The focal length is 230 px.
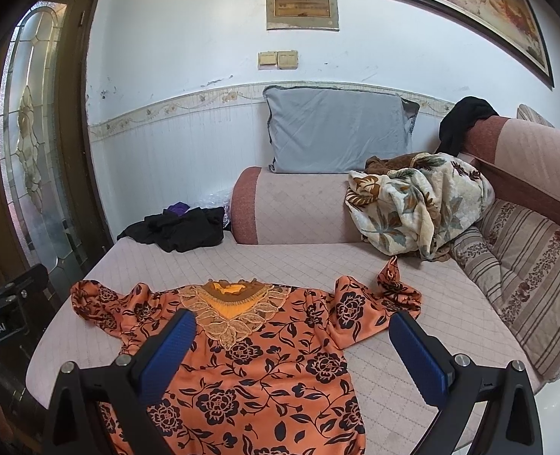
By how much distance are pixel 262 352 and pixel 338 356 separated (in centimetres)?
14.1

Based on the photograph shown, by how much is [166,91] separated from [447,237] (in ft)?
4.210

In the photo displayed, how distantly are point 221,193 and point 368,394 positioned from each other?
37.50 inches

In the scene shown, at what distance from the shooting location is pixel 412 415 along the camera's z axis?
23.7 centimetres

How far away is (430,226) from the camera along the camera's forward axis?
0.551 meters

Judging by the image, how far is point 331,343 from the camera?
0.386 metres

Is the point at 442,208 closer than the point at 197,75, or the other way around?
the point at 442,208

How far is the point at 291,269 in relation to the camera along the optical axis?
665mm

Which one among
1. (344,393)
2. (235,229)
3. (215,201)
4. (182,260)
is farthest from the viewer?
(215,201)

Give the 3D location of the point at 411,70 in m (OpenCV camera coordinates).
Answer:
(0.594, -0.749, 0.775)

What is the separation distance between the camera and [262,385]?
318 millimetres

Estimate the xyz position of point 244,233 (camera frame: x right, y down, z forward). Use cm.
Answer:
(-12.5, 2.0, 82.5)

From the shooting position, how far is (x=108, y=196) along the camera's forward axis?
3.498ft

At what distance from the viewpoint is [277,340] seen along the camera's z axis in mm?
417

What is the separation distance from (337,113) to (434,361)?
3.012ft

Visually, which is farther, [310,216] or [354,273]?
[310,216]

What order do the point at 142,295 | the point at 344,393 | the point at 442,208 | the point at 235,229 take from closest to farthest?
the point at 344,393 → the point at 142,295 → the point at 442,208 → the point at 235,229

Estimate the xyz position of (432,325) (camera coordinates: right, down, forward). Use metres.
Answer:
(0.340, 0.216, 0.406)

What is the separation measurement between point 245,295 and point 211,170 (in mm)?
698

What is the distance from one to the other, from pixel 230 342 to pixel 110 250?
69.8 centimetres

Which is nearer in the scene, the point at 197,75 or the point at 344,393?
the point at 344,393

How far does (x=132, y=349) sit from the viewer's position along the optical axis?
353 millimetres

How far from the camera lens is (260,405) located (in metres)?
0.282
